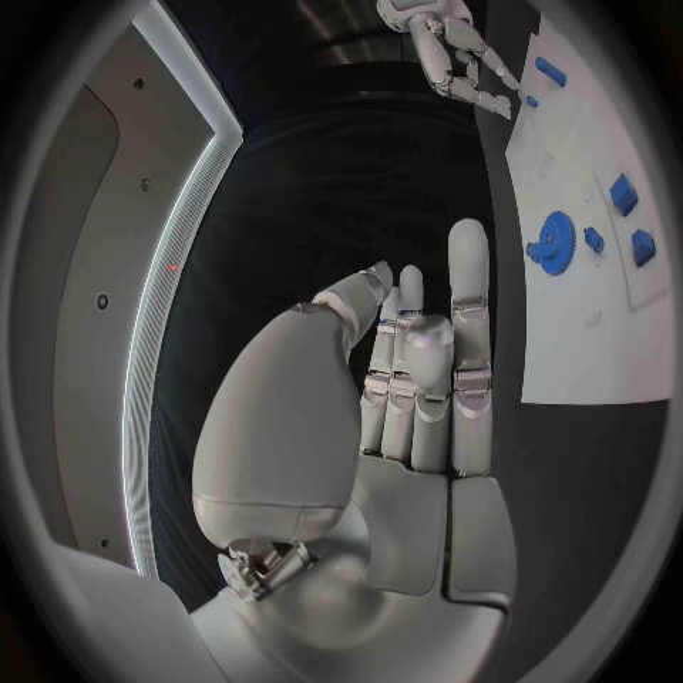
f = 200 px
Query: Give me the direct distance from the surface at (466, 184) to the surface at (285, 133).
Result: 1.265 m.
Query: What distance is the surface at (466, 184) from the camera at?
Result: 0.539 m.
Query: Estimate the distance between the camera and the surface at (514, 369).
Result: 0.241 m.
